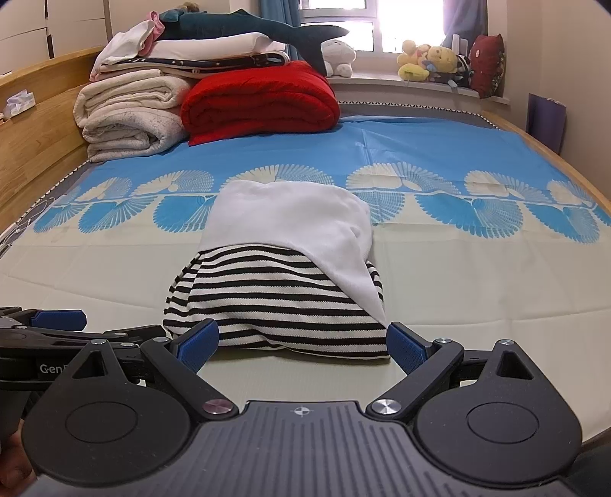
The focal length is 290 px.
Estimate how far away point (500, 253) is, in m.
0.417
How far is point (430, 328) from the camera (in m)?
0.326
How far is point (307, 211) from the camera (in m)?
0.405
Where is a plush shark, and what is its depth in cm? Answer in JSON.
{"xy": [181, 25], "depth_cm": 82.1}
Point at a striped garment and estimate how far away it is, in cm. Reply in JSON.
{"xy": [268, 297], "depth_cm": 32.4}
